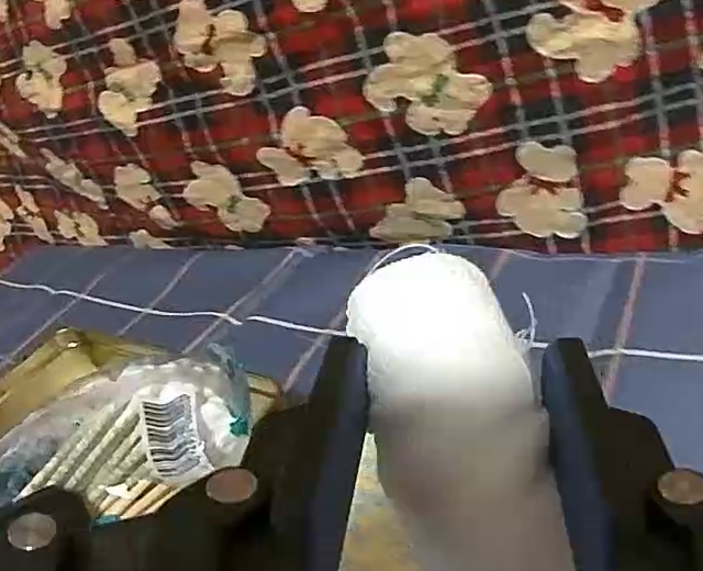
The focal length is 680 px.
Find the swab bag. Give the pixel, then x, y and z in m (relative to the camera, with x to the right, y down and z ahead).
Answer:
(136, 433), at (-0.056, 0.039, 0.167)

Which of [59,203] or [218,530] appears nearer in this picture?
[218,530]

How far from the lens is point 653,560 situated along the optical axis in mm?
71

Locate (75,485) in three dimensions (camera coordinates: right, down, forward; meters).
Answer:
(-0.074, 0.055, 0.165)

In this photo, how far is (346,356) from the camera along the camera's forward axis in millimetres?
116

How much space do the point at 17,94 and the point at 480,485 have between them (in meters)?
0.594

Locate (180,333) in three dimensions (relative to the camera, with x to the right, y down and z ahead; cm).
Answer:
(-12.1, 3.6, 46.9)

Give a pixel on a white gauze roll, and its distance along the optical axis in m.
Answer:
[460,438], 0.112 m

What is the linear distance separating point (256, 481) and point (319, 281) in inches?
15.35

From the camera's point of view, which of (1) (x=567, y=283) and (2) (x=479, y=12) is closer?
(2) (x=479, y=12)

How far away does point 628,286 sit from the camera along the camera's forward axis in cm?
37.1

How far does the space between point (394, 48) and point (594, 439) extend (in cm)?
33.2

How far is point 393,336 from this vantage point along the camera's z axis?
0.121m

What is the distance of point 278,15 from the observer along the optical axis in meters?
0.397

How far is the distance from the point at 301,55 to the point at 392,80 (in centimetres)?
6.3

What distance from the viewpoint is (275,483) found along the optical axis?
0.086 m

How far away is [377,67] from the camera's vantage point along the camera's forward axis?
395 mm

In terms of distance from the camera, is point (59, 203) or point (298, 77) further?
point (59, 203)

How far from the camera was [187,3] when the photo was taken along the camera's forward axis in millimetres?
417
